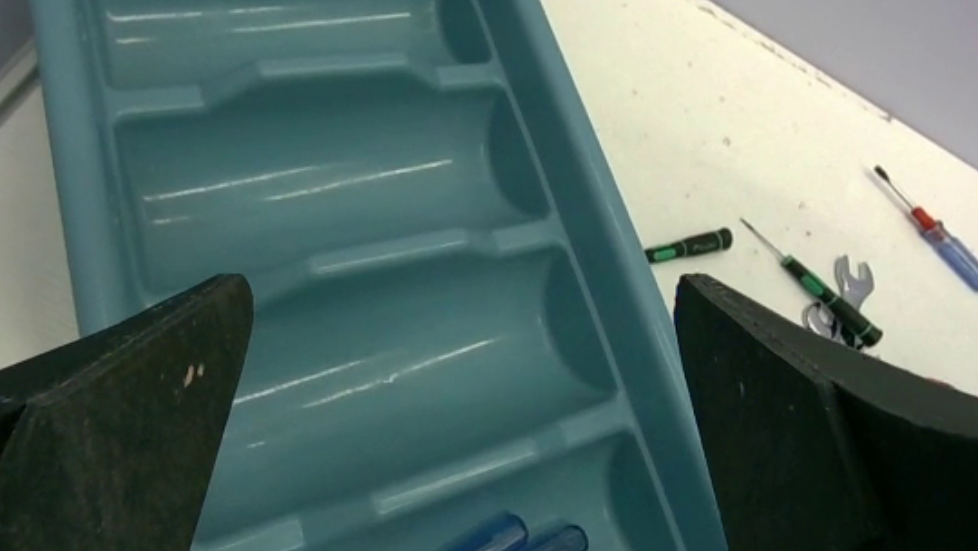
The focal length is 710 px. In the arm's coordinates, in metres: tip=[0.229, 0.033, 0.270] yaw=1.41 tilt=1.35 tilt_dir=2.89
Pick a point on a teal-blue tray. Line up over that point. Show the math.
Teal-blue tray: at (312, 93)
Spot straight below the gripper: (291, 447)
Gap right in the picture ~ -0.016 m (as if seen from straight overhead; perspective puts the point's pixel right of the landing spot)
Gap up in the picture ~ 0.193 m
Picture right, in the arm's axes = (cos(yaw), sin(yaw)) = (cos(1.41), sin(1.41)) = (0.160, 0.987)
Picture up, in the arm's axes = (-sin(yaw), cos(yaw)) = (-0.987, 0.160)
Move = gap right * picture right + gap up * picture up = -0.016 * (0.160, 0.987) + 0.193 * (-0.987, 0.160) = (-0.193, 0.015) m
Goal = tip + move = (0.229, 0.033) + (-0.193, 0.015) = (0.036, 0.048) m
Length of the move = sqrt((-0.193)**2 + 0.015**2) = 0.194 m
Lined up before moving (within 0.02 m)? 0.194 >= 0.02, so no
